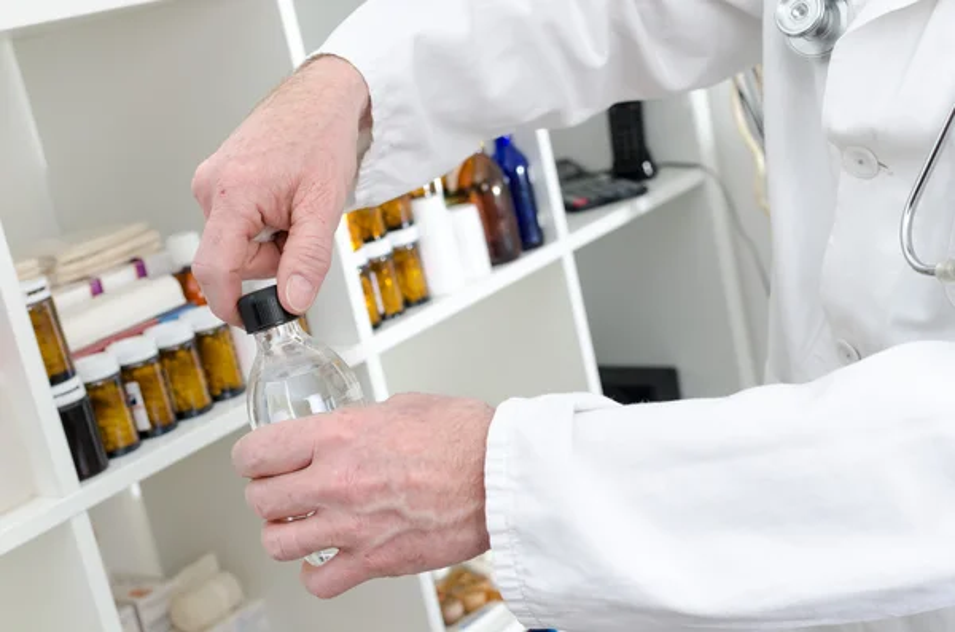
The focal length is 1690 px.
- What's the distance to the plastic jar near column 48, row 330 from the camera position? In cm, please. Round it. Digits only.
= 136
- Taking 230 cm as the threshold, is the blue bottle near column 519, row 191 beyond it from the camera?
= Nope.
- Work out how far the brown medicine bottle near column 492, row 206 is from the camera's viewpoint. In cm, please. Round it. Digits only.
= 174
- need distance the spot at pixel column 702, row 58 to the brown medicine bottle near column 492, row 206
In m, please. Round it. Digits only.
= 0.34
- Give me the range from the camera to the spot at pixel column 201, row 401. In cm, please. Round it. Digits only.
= 146
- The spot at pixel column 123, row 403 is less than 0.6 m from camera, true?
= Nope.
